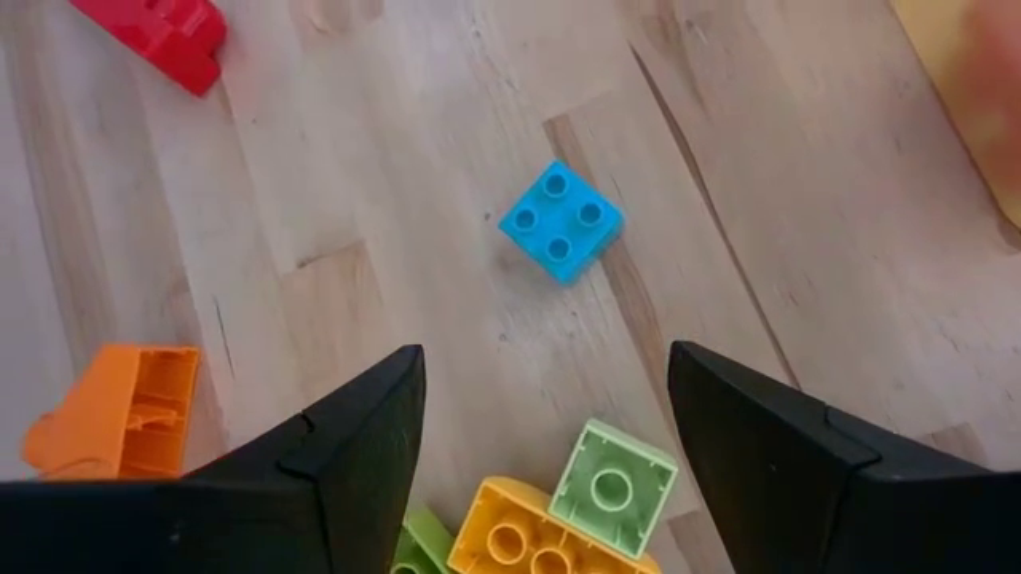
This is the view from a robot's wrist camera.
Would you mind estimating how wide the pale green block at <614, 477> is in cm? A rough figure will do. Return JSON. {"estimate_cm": 3}
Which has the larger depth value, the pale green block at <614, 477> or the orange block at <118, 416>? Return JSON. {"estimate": "orange block"}
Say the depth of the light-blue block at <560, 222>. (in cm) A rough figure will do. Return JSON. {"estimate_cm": 18}
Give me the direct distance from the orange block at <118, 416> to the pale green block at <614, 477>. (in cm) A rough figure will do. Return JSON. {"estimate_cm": 19}
